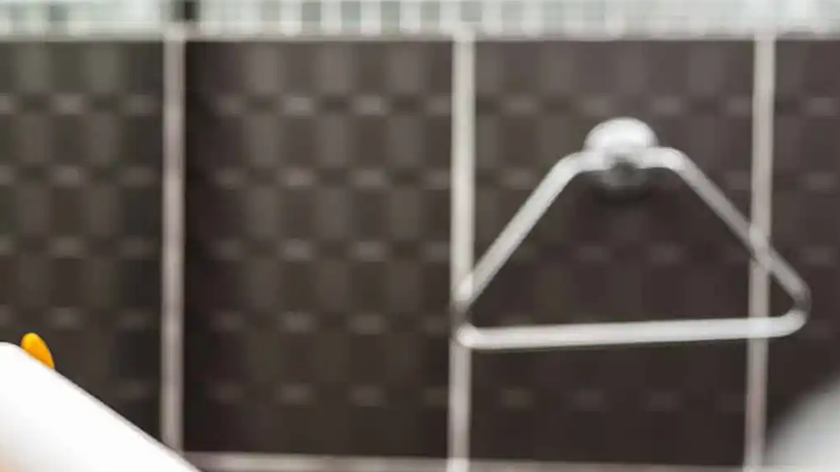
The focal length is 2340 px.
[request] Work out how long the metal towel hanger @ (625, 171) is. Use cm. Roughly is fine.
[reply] 20
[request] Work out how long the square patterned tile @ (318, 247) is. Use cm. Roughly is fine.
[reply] 25
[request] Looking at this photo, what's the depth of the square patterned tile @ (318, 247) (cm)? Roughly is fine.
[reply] 146
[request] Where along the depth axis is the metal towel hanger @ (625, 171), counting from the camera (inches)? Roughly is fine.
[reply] 56
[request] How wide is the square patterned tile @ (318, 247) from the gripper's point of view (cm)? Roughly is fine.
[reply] 16
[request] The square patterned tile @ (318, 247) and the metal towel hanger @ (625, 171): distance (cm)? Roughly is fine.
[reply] 19
